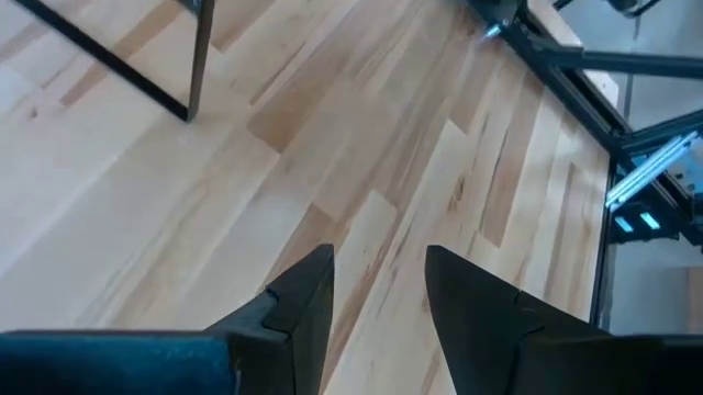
Camera-wise, point (683, 70) or point (489, 377), which is closer?
Answer: point (489, 377)
Point (364, 112) nearer to the lens than point (497, 290)? True or false?
Answer: false
Work out whether point (515, 297) or point (134, 277) is the more distant one.
Answer: point (134, 277)
Tell me how far into the scene point (410, 142) sits, measured from the camera. In centimetres, please. Number only.
Answer: 38.4
What distance separates point (683, 70) from point (497, 290)? In centimetres, please. Number only.
Answer: 58.5
Give the 3D distance separating point (134, 277) and point (515, 297). In centimetres, please. Number only.
Answer: 24.4
